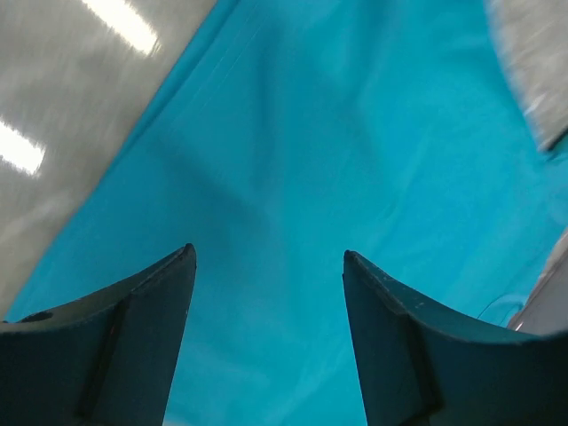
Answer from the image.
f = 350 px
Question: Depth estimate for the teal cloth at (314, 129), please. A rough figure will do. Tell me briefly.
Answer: The camera is 262mm from the teal cloth.

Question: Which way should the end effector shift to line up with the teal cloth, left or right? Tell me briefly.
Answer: That's right.

